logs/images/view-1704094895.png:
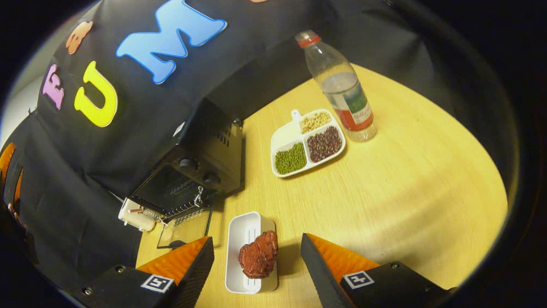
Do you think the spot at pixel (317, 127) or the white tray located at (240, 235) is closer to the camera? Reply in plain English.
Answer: The white tray located at (240, 235) sits closer.
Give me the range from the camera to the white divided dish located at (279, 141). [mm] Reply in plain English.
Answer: 401 millimetres or so.
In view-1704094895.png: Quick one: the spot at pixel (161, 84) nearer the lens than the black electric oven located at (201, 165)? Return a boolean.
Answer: False
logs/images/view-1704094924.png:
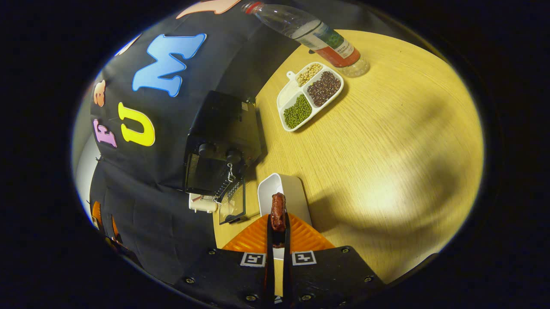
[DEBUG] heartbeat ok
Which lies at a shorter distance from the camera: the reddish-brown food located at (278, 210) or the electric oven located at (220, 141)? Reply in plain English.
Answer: That would be the reddish-brown food.
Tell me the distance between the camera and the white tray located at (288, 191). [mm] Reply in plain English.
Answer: Maybe 188 millimetres.
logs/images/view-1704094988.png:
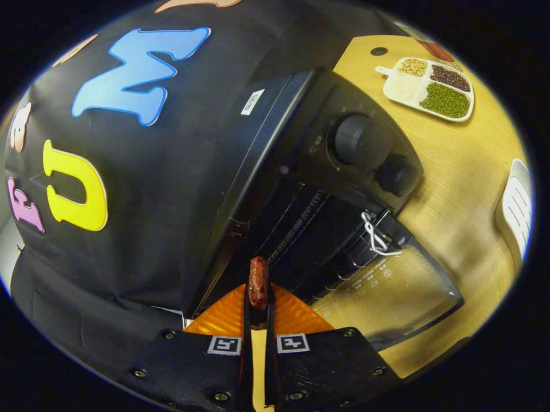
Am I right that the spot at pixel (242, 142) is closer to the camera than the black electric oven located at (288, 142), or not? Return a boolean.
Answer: False
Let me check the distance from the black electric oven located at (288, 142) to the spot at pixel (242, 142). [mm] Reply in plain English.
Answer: Approximately 49 millimetres.
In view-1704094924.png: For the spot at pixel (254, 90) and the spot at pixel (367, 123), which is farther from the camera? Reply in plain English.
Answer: Probably the spot at pixel (254, 90).
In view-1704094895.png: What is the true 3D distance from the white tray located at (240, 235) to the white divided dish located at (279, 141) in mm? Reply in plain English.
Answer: It's about 244 millimetres.
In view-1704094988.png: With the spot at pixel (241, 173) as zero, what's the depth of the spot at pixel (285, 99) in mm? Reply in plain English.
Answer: Looks like -25 millimetres.
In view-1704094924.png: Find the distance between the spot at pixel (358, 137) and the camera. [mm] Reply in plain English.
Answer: That's 159 millimetres.
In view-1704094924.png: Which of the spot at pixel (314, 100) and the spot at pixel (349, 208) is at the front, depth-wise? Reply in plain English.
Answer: The spot at pixel (349, 208) is closer to the camera.
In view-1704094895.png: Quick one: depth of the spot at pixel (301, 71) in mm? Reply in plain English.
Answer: 520 millimetres or so.
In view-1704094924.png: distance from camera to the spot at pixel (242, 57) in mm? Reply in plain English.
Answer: Its depth is about 371 millimetres.
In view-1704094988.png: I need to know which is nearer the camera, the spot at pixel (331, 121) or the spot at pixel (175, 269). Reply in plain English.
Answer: I'd say the spot at pixel (331, 121).
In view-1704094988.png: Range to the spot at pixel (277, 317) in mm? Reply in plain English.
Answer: 81 millimetres.
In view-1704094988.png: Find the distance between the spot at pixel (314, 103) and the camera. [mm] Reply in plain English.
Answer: Around 83 millimetres.
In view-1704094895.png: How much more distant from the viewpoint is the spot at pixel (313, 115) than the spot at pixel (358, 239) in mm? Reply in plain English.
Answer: Approximately 197 millimetres.
